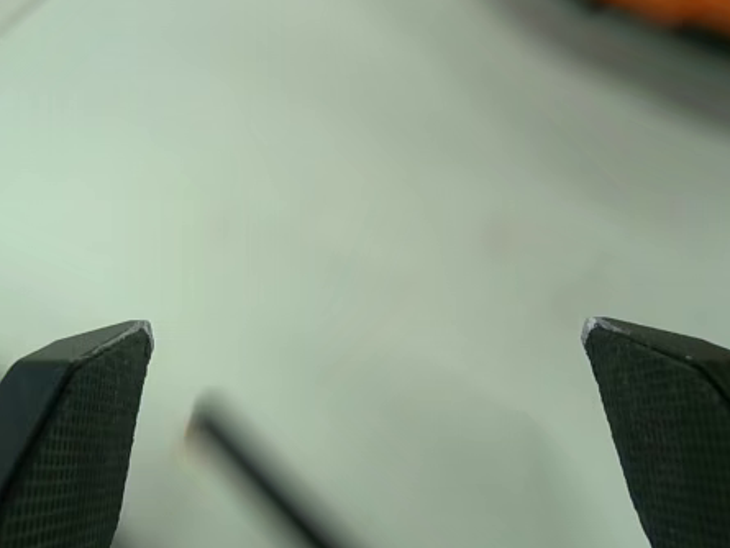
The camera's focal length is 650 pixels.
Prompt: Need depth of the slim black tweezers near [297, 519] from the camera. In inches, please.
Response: 5.4

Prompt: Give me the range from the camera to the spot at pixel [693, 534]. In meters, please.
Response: 0.077

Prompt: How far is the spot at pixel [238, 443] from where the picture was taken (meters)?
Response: 0.146

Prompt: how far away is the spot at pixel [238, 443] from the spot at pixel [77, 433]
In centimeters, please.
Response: 8.0

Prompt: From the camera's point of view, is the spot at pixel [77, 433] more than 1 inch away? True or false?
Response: true

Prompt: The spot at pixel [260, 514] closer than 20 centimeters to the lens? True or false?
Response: true

